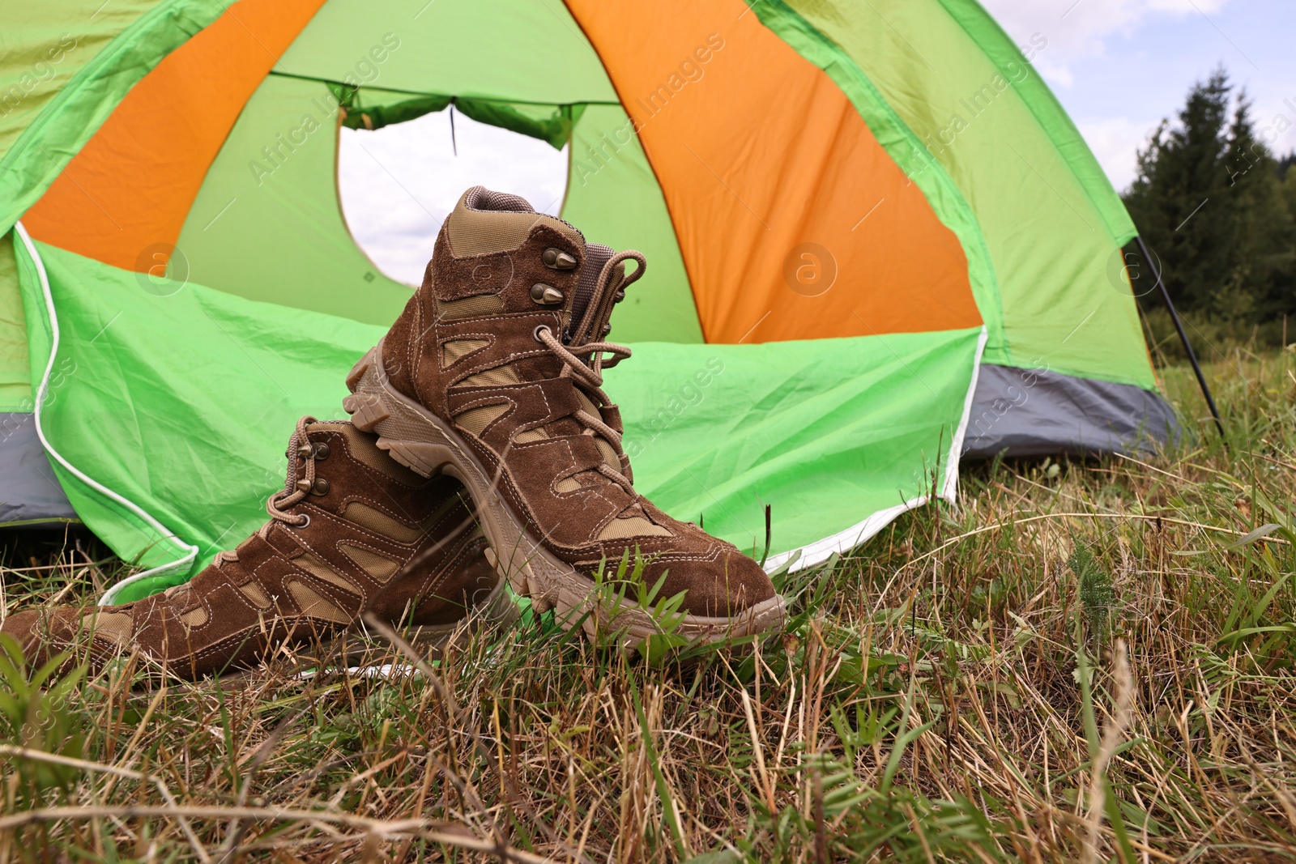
For the log: distance between the boot sole at x=513, y=533 and the brown hiking boot at x=544, y=423?
(A) 0.12 m (B) 0.04 m (C) 0.07 m
Answer: C
Depth estimate for the brown hiking boot at x=544, y=423, please.
(A) 0.54 m (B) 0.28 m (C) 0.39 m
Answer: A
what is distance of the boot sole at x=513, y=533 to the camera
(A) 0.27 m (B) 0.54 m
Answer: B
Say the depth of pixel x=430, y=741.
(A) 0.42 m (B) 0.21 m (C) 0.05 m (D) 0.10 m
Answer: A
